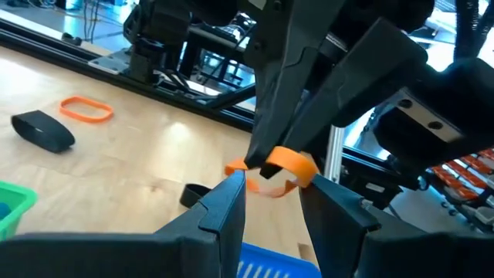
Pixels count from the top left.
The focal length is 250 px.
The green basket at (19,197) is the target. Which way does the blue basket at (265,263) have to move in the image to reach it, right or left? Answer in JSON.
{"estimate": "left"}
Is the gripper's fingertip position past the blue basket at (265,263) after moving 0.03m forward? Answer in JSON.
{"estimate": false}
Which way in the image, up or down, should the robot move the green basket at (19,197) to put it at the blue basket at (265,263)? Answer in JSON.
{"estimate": "down"}
